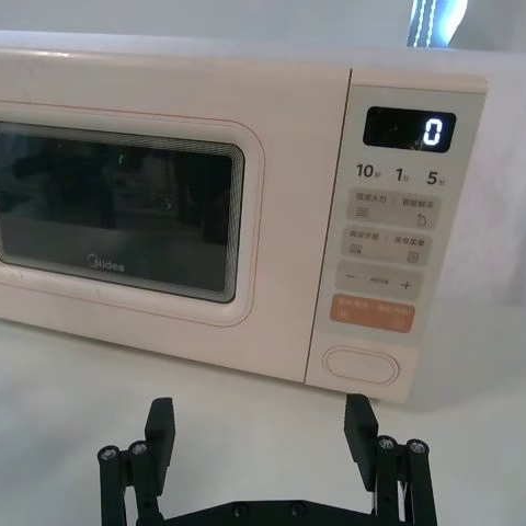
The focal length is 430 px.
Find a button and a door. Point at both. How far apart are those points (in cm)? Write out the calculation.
Button: pixel (363, 366), depth ≈ 33.0 cm
Door: pixel (114, 207), depth ≈ 33.5 cm
Gap across the image ≈ 22.7 cm
Depth gap = 33.5 − 33.0 = 0.5 cm
Straight-line distance = √(gap across the image² + depth gap²) = √(22.7² + 0.5²) = 22.7 cm
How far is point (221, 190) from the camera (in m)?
0.310
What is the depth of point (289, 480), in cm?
27.8
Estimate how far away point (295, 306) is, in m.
0.327
